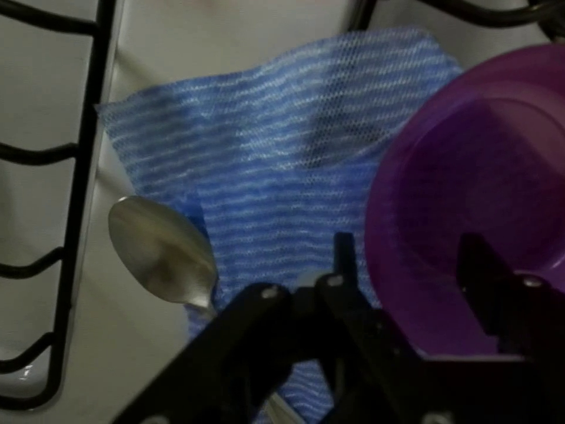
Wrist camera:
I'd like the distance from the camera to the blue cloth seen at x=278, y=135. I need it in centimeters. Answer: 19.7 centimeters
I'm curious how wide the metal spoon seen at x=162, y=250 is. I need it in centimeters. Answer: 4.0 centimeters
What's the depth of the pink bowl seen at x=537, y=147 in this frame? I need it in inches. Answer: 6.7 inches
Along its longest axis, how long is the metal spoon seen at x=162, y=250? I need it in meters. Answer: 0.065 meters
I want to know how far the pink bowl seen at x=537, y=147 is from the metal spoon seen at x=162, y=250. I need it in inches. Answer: 6.9 inches
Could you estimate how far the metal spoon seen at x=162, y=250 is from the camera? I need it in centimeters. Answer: 21.2 centimeters
